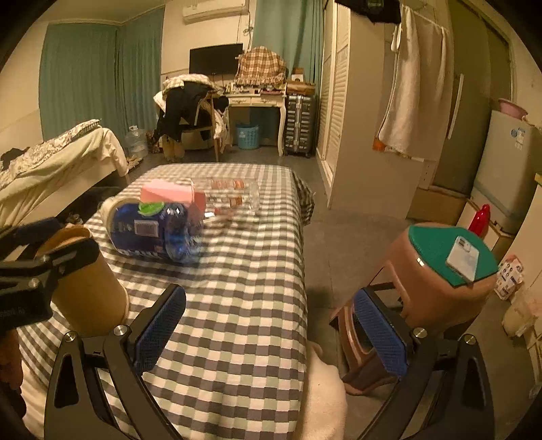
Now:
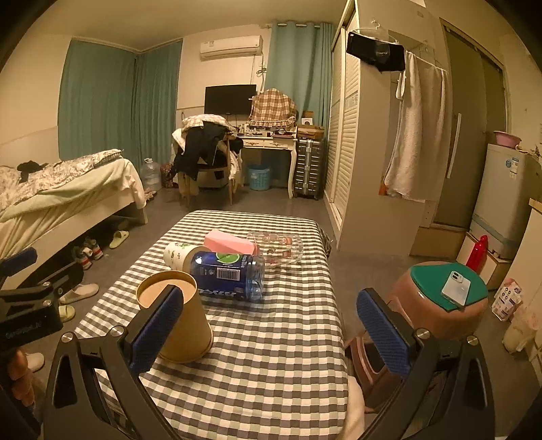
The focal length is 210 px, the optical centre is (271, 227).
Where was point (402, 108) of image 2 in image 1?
[398, 61]
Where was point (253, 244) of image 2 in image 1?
[194, 191]
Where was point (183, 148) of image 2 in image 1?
[164, 110]
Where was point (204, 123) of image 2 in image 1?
[185, 82]
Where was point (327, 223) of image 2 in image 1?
[319, 180]
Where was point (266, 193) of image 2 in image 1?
[255, 152]
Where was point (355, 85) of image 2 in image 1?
[346, 37]
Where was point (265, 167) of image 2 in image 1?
[254, 125]
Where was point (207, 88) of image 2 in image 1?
[191, 50]
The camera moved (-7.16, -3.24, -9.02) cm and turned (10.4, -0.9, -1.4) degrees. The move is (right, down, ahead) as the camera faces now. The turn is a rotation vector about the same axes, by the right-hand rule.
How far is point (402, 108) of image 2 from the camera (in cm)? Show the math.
Match in image 1: (398, 61)
Lens distortion: too large to triangulate
Depth by eye ≈ 93.4 cm
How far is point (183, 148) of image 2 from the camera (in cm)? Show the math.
Match in image 1: (164, 110)
Lens distortion: too large to triangulate
Depth by eye ≈ 163.3 cm
